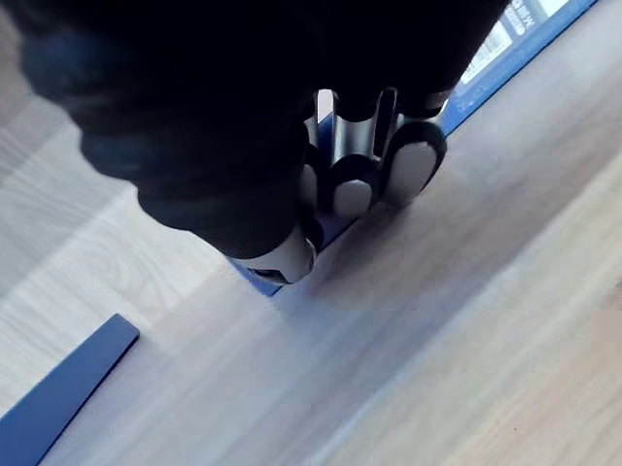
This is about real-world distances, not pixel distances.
est. distance pixel (447,432) to pixel (560,216) = 2.1 inches
pixel (560,216) z distance from camera = 2.5 inches
foreground pick, pixel (466,154) vs pixel (65,199) = Pixel (466,154)
real distance pixel (466,154) to pixel (65,199) = 16.3 inches
pixel (447,432) depth (from camera) = 2.4 inches
pixel (142,424) observed depth = 5.4 inches
pixel (494,234) depth = 3.0 inches
